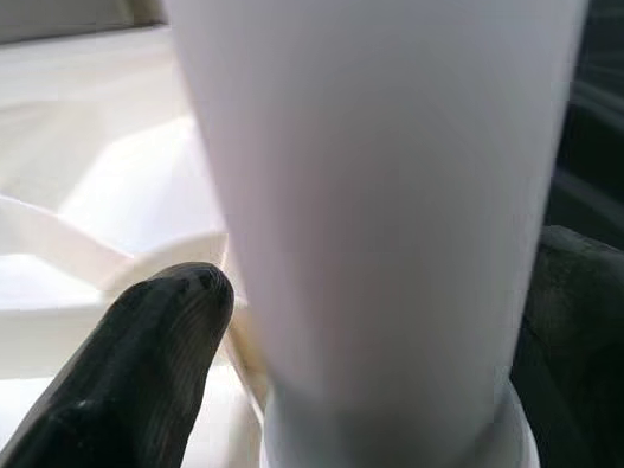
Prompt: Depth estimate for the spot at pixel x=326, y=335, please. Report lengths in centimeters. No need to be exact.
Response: 7 cm

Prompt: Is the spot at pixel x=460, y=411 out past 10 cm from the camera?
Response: No

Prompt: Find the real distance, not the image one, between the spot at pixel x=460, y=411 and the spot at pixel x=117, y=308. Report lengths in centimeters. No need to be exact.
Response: 5 cm

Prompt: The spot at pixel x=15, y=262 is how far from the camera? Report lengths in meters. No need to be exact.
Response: 0.21 m

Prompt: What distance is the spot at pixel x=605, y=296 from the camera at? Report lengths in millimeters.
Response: 67 mm

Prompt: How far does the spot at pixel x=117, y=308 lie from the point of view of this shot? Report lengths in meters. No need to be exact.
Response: 0.07 m

